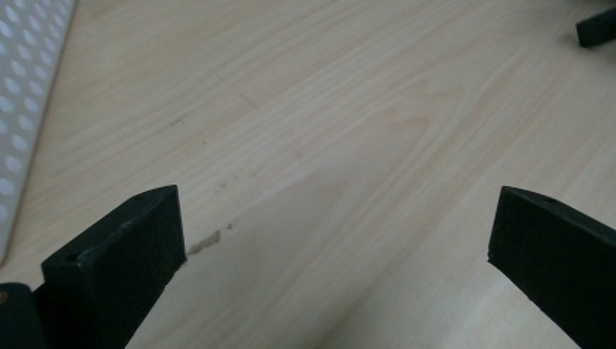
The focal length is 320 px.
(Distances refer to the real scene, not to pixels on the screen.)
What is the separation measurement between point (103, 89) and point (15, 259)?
0.117 meters

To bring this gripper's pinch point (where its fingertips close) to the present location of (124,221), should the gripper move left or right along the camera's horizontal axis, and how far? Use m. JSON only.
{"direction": "left", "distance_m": 0.047}

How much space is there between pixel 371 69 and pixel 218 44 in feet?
0.385

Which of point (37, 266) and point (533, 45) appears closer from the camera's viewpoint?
point (37, 266)

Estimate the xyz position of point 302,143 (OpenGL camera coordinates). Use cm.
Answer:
(-0.2, 1.9, -19.5)

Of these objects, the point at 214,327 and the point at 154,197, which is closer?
the point at 154,197

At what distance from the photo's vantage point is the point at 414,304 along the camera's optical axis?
150 millimetres

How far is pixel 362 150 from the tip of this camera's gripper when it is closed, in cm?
8.7

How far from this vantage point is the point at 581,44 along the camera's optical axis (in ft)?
0.798

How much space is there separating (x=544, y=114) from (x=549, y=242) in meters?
0.192

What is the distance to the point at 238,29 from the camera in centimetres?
25.0

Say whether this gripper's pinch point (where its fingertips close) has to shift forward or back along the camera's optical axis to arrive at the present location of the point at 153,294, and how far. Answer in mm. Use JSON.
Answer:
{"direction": "back", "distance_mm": 42}

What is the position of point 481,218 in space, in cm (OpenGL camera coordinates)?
(9.7, -2.5, -17.3)

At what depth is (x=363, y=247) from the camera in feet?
0.536

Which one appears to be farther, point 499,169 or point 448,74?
point 448,74

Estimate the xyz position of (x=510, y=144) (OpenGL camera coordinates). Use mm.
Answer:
(130, 19, -199)

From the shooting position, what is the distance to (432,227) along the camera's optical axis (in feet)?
0.557

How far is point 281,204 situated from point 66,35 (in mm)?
218

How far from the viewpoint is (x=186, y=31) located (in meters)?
0.248

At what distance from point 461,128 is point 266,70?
13.9cm

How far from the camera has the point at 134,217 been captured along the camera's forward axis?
0.213 feet

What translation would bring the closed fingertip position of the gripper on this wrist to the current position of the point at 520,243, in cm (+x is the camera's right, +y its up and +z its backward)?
(3.8, -0.9, 4.1)

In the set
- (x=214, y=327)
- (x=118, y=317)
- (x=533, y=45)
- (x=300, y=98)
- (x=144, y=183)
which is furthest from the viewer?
(x=533, y=45)

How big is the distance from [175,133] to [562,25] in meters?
0.318

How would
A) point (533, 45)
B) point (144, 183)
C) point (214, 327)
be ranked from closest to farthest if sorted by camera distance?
point (214, 327)
point (144, 183)
point (533, 45)

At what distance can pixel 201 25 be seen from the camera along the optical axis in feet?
0.825

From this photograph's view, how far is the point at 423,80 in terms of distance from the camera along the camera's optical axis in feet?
0.737
